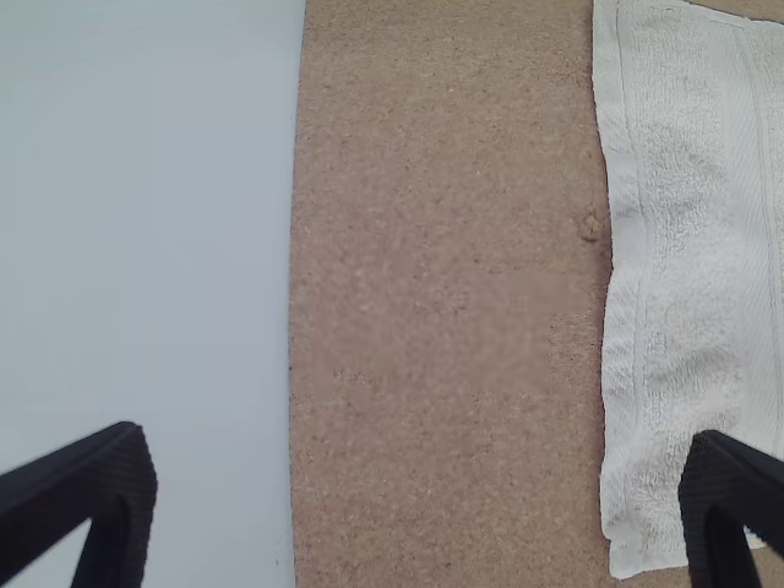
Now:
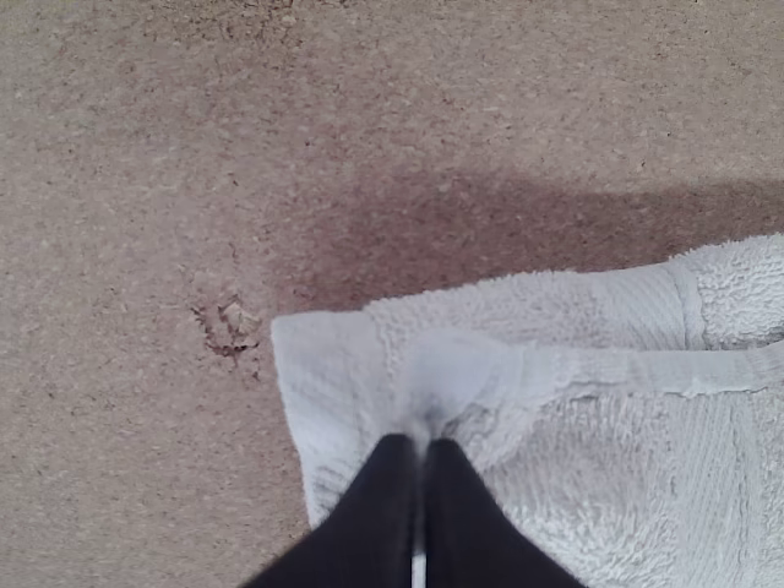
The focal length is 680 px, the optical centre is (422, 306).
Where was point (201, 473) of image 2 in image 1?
[569, 308]
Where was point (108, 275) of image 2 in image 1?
[521, 193]
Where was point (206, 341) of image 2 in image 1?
[577, 233]
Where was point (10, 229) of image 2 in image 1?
[451, 162]
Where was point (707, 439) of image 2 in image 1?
out of view
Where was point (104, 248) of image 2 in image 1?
[519, 179]
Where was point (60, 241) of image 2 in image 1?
[489, 173]
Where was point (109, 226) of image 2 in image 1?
[522, 168]
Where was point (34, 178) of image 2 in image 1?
[469, 136]
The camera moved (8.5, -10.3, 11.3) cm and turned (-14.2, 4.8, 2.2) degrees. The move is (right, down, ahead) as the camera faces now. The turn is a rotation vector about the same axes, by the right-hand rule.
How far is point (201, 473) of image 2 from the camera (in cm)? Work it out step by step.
Match in image 1: (569, 308)
Lens distortion: too large to triangulate
Depth by eye ~ 14.3 cm
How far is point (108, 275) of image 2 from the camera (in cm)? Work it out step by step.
Match in image 1: (521, 193)
Lens distortion: too large to triangulate
Depth by eye ~ 13.6 cm
